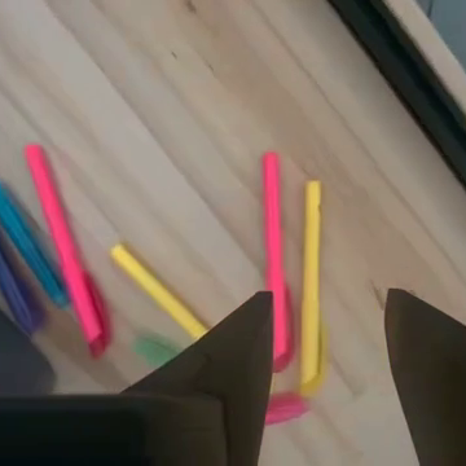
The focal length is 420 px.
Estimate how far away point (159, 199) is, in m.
0.263
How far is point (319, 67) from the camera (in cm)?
25.3
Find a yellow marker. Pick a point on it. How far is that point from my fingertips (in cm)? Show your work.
Where the fingertips would meet: at (333, 307), depth ≈ 10.9 cm
Yellow marker: at (315, 350), depth ≈ 26.6 cm
Forward = object depth - fingertip depth = 26.6 - 10.9 = 15.7 cm
Right of the fingertips ≈ 0.4 cm
Down from the fingertips ≈ 5.4 cm
Total distance = sqrt(forward^2 + right^2 + down^2) = sqrt(15.7^2 + 0.4^2 + 5.4^2) = 16.6 cm
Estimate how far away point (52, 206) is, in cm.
25.8
